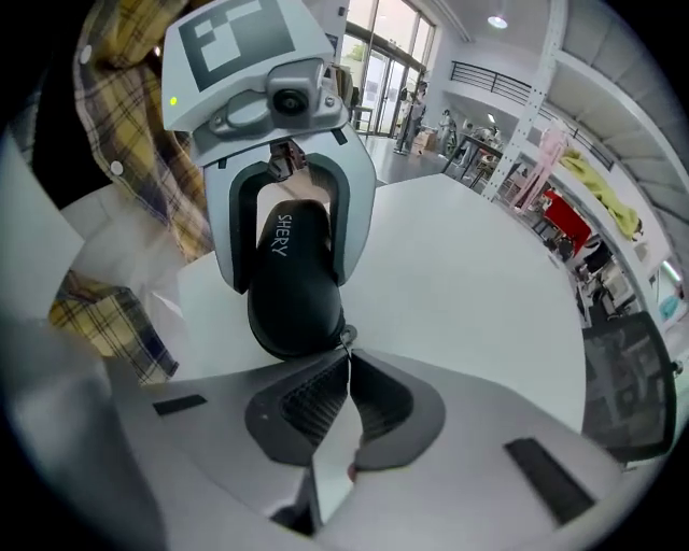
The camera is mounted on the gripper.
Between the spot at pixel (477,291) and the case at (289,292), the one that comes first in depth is the case at (289,292).
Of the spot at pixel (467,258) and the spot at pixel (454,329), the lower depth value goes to the spot at pixel (454,329).
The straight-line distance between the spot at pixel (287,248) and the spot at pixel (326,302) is 4.7 centimetres.
